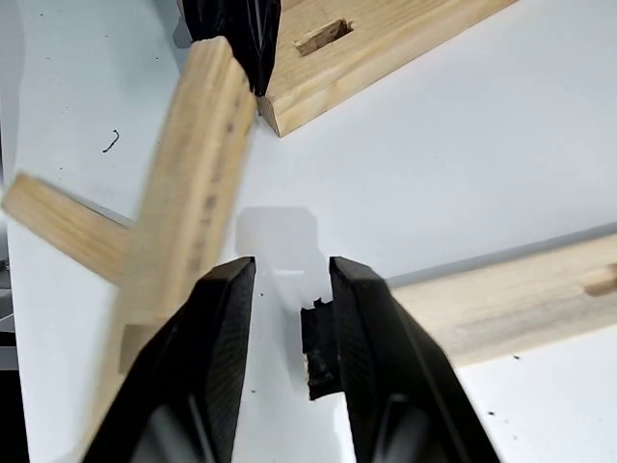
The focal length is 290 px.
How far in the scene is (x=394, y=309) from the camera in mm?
69

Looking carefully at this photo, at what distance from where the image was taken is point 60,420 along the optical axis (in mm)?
128

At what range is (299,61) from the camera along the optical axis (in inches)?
6.42

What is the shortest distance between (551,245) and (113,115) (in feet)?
0.851

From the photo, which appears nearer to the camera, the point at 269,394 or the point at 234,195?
the point at 269,394

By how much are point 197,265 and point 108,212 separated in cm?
8.1

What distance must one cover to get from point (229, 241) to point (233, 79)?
77mm

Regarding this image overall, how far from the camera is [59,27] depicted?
22.8cm

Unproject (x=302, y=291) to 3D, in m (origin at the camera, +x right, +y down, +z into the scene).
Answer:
(0.000, 0.021, 0.140)

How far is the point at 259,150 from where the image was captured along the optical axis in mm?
172

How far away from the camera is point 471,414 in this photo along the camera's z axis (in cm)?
5.4

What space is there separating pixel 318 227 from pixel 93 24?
24.6 centimetres

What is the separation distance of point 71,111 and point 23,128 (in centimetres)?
3.5

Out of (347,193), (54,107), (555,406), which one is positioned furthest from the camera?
(54,107)

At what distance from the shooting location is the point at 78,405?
13.0 cm

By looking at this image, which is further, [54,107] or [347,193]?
[54,107]

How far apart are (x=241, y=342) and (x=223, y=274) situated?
0.066 feet

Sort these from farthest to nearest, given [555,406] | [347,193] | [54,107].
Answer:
[54,107]
[347,193]
[555,406]

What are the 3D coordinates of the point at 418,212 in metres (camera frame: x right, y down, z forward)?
(0.059, -0.018, 0.148)

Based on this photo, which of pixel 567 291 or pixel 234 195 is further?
pixel 234 195

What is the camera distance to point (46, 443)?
0.411 ft

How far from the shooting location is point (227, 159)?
14.4 cm

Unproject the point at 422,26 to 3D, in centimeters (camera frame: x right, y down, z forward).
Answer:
(6.9, -12.6, 16.7)
